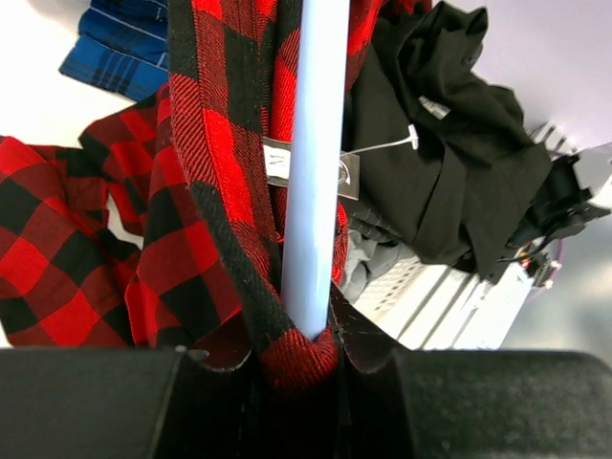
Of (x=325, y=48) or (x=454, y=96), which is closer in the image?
(x=325, y=48)

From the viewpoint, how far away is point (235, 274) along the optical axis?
80 millimetres

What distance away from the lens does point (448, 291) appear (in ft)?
1.61

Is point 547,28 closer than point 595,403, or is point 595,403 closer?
point 595,403

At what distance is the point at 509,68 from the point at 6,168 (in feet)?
2.63

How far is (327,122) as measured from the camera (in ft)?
0.28

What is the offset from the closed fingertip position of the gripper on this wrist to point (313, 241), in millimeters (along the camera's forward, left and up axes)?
(-63, -3, 17)

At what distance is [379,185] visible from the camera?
29.7 centimetres

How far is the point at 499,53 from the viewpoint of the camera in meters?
0.71

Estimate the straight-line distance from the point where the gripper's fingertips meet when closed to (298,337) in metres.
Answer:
0.07

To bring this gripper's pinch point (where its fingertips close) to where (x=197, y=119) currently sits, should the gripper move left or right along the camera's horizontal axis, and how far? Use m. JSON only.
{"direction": "left", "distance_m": 0.024}

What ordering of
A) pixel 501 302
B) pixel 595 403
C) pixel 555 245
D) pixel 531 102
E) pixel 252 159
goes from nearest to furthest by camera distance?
1. pixel 595 403
2. pixel 252 159
3. pixel 501 302
4. pixel 555 245
5. pixel 531 102

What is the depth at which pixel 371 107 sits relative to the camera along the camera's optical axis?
30.3cm

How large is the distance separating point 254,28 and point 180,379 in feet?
0.42

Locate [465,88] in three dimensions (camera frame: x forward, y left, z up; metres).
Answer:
(0.333, -0.142, 0.130)

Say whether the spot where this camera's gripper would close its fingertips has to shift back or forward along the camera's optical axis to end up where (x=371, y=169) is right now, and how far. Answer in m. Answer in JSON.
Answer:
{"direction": "forward", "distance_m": 0.143}

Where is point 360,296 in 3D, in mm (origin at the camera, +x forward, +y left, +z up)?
(407, -59, -70)

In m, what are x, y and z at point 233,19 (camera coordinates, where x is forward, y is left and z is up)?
(0.117, 0.023, 0.068)

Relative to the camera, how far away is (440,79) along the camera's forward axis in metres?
0.33

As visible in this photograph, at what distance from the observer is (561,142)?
71.5cm

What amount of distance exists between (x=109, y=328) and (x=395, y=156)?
10.41 inches

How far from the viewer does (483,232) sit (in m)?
0.35

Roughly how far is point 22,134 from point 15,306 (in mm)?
187

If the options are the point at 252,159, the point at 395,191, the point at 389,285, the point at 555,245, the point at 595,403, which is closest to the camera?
the point at 595,403

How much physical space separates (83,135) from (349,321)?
38.7cm

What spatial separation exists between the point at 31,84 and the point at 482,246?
503 mm

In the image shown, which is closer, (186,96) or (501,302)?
(186,96)
